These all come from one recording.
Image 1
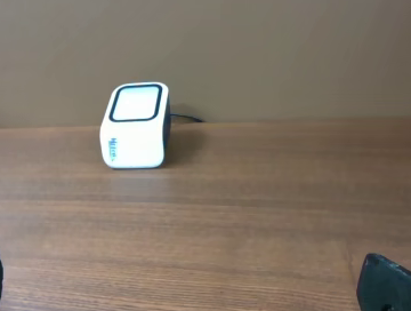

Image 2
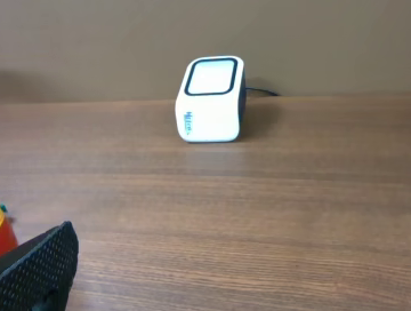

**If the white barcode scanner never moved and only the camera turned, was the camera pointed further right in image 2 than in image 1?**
no

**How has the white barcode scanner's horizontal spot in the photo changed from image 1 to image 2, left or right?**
right

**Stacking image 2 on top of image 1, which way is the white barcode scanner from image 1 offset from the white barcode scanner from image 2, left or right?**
left

